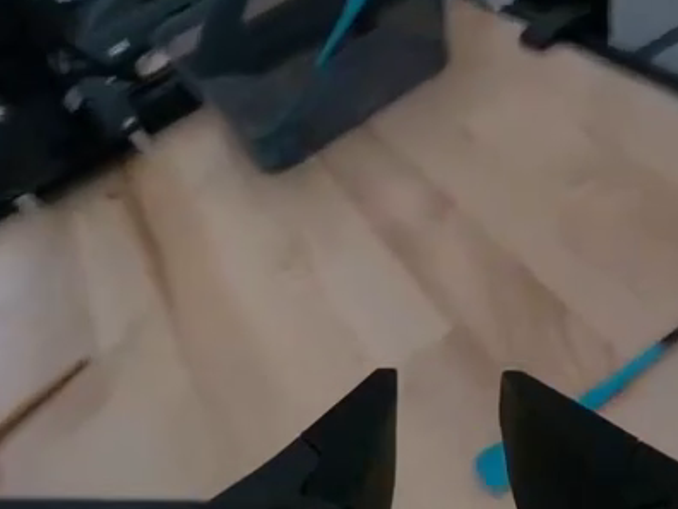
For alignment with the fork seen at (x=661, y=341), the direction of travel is right.
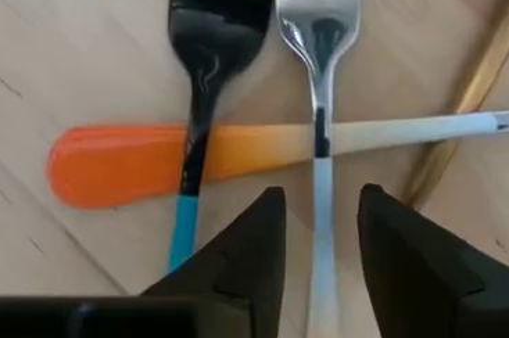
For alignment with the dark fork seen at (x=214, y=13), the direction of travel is left.
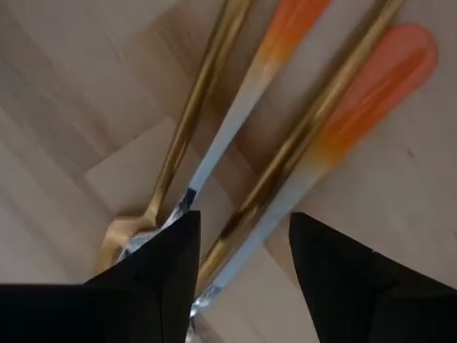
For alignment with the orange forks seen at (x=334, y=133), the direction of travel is right.
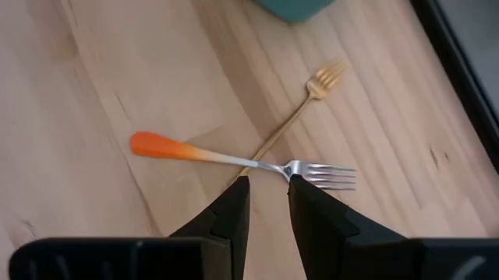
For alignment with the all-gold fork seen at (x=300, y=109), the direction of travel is right.
